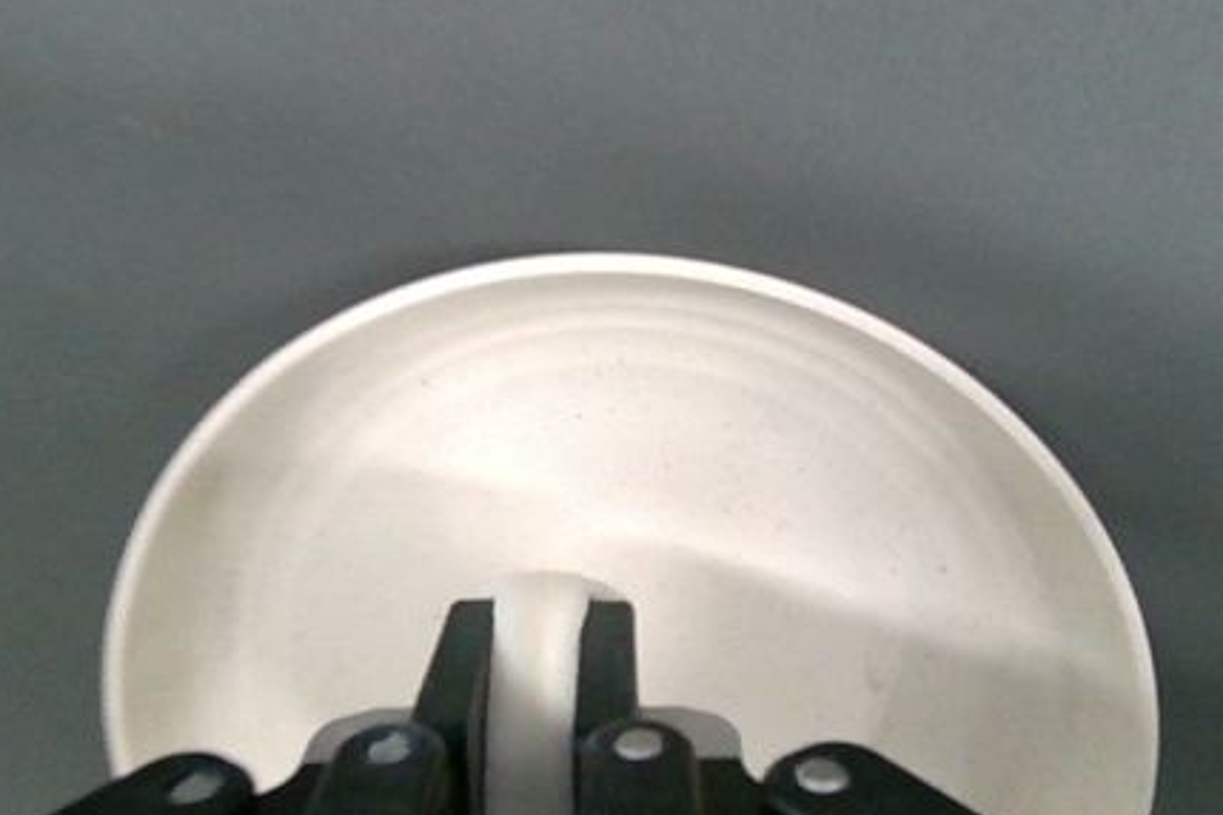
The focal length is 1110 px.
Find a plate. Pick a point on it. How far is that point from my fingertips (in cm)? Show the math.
Where the fingertips would meet: pixel (543, 714), depth ≈ 16.4 cm
Plate: pixel (853, 557), depth ≈ 21.3 cm
Ahead = object depth − fingertip depth = 21.3 − 16.4 = 4.9 cm
Right of the fingertips ≈ 5.7 cm
Down from the fingertips ≈ -1.2 cm
Straight-line distance = √(ahead² + right² + down²) = √(4.9² + 5.7² + (-1.2)²) = 7.6 cm
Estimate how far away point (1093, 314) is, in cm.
20.1
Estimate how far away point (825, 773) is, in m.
0.110
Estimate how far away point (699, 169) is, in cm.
20.0
